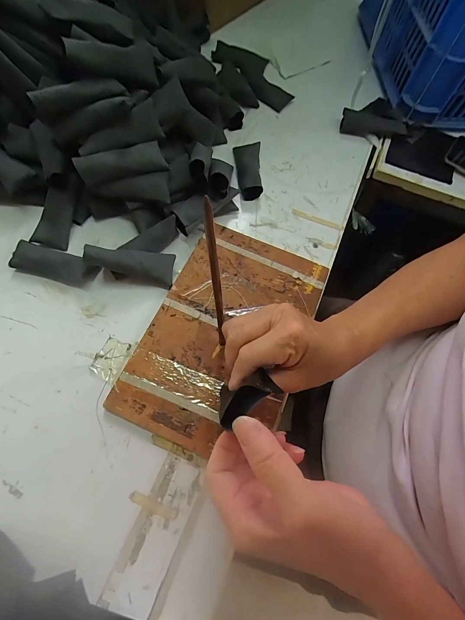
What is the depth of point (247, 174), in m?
0.432
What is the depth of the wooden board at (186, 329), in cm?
35.8
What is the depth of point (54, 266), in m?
0.362
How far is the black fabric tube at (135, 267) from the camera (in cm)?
36.6
